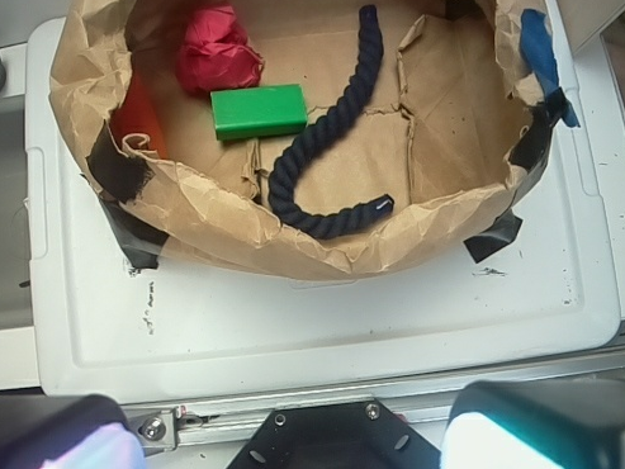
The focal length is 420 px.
the green block width	3.3 cm
the green block actual length	6.1 cm
3D dist the white table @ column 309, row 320 to the green block @ column 257, row 110	14.4 cm
direct distance the crumpled red cloth @ column 216, row 44–the paper basket @ column 273, row 236	15.9 cm
